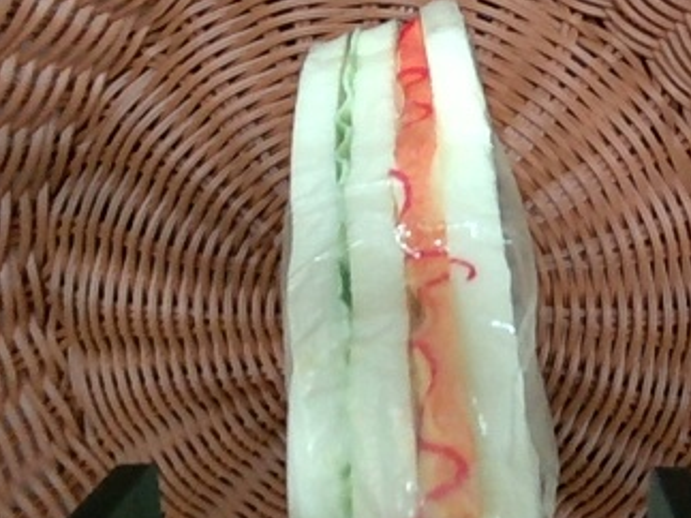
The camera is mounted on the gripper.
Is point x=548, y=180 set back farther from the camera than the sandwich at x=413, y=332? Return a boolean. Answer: true
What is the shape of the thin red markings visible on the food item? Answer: They are thin, curved squiggles.
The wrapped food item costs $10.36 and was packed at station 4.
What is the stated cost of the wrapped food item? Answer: It costs $10.36.
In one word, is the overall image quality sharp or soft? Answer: Soft
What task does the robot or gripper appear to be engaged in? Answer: It appears to be picking up or placing a wrapped sandwich in a wicker basket.
